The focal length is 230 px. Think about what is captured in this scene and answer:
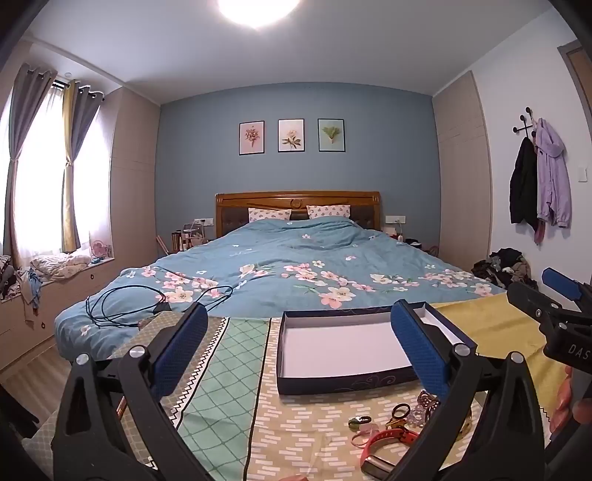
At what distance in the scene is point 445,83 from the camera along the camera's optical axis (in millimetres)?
1787

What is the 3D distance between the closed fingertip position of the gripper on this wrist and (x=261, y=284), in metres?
0.637

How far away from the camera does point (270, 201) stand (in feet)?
7.827

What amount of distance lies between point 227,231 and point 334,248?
4.421ft

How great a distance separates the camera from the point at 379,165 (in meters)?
2.382

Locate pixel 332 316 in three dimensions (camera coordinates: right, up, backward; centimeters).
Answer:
(6.4, -14.8, -41.2)

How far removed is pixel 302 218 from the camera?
90.91 inches

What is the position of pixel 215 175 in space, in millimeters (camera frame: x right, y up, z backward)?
(-970, 726, -2458)

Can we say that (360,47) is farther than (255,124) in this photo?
No

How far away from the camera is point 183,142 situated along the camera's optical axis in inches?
94.95

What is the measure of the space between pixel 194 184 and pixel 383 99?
2.509 m

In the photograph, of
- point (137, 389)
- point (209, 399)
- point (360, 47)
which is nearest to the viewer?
point (137, 389)

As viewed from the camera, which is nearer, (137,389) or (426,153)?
(137,389)

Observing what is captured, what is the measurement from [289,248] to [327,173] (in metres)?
1.385

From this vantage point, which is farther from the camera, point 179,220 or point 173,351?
point 179,220

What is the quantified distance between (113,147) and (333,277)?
2442 millimetres

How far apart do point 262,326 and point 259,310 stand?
0.621 feet

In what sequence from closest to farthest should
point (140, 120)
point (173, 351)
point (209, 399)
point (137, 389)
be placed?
point (137, 389) < point (173, 351) < point (209, 399) < point (140, 120)

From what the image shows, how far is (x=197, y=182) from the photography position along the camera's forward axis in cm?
247.5

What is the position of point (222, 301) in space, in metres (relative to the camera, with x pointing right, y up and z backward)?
(-0.240, -0.197, -0.669)

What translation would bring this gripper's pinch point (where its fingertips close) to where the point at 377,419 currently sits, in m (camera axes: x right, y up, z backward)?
(0.088, -0.167, -0.053)

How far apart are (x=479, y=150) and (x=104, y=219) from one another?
381.0cm

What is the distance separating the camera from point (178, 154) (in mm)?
2434

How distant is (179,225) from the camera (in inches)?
100.50

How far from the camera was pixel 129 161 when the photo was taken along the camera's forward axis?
6.348 ft

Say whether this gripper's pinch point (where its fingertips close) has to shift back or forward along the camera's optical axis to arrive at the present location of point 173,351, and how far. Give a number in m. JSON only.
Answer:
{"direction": "back", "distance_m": 0.061}

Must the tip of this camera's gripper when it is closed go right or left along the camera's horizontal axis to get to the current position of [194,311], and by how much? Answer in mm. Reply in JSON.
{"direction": "left", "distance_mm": 47}
